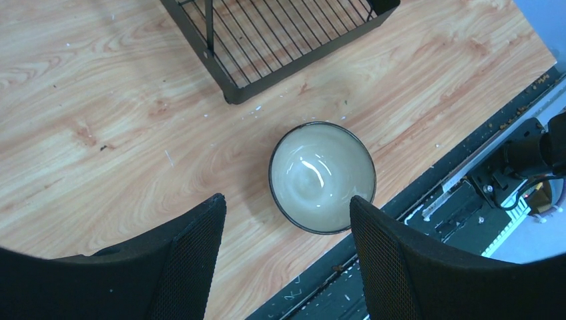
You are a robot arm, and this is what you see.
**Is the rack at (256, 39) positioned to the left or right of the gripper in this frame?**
Left

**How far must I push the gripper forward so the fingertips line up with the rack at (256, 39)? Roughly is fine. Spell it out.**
Thirteen inches

